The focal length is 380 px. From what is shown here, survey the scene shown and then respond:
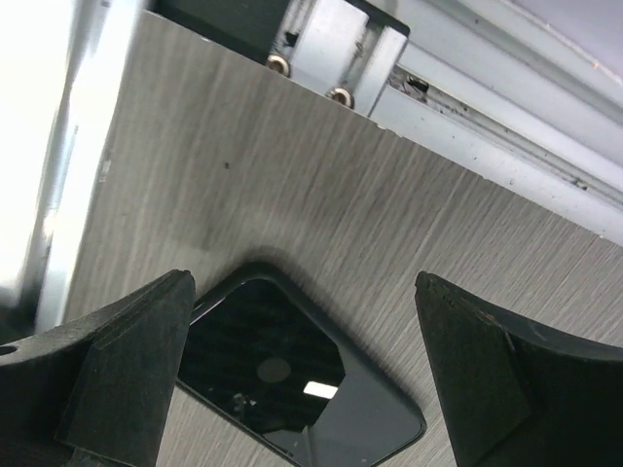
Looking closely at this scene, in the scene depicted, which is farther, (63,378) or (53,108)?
(53,108)

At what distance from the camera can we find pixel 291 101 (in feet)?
0.468

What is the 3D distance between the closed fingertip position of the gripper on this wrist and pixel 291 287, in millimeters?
22

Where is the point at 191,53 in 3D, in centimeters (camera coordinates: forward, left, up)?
(13.2, 4.2, 6.4)

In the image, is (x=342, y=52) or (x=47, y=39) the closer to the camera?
(x=47, y=39)

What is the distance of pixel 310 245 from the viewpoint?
168 mm

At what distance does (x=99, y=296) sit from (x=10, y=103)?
81 mm

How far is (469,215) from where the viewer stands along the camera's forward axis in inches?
6.75

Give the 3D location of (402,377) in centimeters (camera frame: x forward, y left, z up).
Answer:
(20.9, -4.9, -7.8)

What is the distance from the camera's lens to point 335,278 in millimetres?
177

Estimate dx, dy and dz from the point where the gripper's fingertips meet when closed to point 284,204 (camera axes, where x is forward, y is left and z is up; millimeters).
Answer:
(10, 8, 31)

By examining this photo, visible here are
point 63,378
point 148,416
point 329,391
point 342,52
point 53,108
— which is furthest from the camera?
point 329,391

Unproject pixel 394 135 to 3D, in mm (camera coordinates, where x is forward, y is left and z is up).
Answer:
(153, -33, 40)

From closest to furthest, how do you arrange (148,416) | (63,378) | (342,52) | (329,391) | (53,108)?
(63,378) → (148,416) → (53,108) → (342,52) → (329,391)

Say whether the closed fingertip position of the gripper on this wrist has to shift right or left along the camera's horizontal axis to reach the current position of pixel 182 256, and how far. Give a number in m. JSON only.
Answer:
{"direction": "left", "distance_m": 0.052}

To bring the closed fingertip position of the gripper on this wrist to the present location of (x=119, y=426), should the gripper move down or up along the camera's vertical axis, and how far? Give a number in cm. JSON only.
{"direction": "down", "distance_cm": 2.8}

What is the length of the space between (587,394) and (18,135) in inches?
6.95

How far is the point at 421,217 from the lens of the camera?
0.169 m

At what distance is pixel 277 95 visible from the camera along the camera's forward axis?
14.1 cm

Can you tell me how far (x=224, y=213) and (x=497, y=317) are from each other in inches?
4.22

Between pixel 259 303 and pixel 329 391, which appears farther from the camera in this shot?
pixel 329 391

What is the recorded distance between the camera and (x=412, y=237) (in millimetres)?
173

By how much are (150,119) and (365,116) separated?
0.266 ft

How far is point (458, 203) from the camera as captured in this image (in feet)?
0.552

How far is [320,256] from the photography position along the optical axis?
171mm

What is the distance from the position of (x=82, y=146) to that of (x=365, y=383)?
0.541 feet

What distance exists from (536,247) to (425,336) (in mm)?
85
